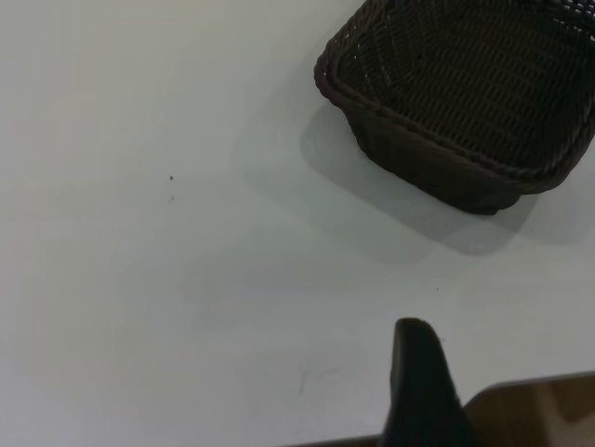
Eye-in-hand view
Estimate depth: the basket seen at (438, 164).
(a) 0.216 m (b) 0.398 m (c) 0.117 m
b

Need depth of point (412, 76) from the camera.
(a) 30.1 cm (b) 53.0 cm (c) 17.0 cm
b

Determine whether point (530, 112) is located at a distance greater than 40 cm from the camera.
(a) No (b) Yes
b

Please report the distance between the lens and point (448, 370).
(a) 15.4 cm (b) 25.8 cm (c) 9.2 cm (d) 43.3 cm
d

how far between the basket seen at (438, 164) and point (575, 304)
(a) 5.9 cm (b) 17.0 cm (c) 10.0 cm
b

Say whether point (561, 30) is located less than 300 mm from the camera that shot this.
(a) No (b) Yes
a

